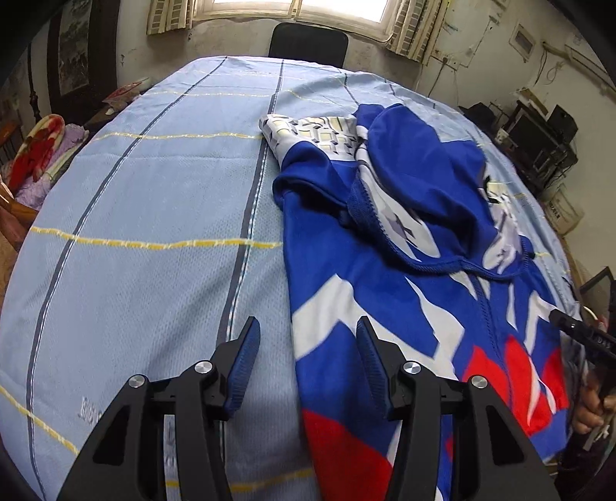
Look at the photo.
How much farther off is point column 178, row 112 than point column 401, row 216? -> Roughly 2.8 inches.
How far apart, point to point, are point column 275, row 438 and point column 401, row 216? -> Roughly 7.0 inches.
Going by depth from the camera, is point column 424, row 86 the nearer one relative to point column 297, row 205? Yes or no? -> No.
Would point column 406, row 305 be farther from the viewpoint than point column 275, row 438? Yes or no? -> Yes.
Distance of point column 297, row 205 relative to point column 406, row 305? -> Roughly 4.2 inches.
